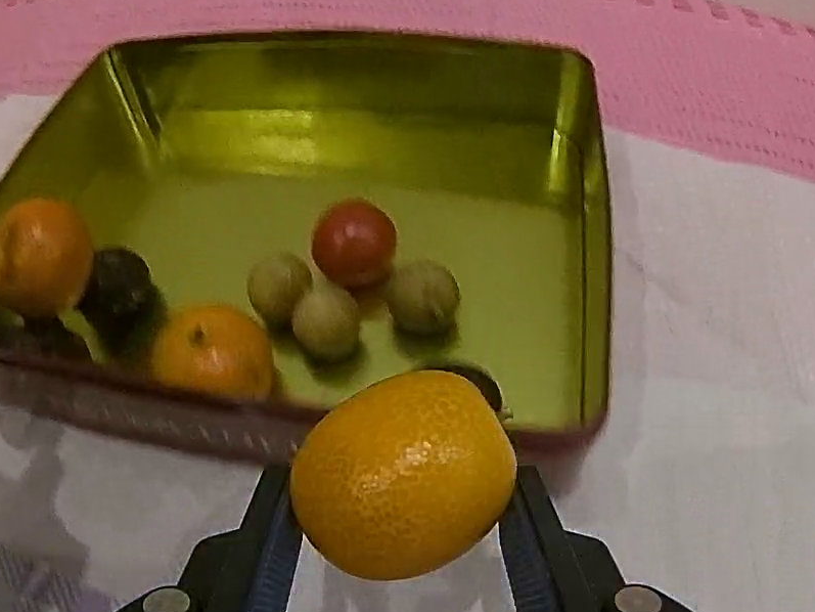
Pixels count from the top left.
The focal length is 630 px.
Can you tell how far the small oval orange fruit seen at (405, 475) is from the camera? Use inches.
around 3.9 inches

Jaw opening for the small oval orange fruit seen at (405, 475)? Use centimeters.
around 3.8 centimeters

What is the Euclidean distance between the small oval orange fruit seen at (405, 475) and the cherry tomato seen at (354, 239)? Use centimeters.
around 13.4 centimeters

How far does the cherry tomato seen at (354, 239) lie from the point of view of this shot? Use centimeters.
around 22.0 centimeters

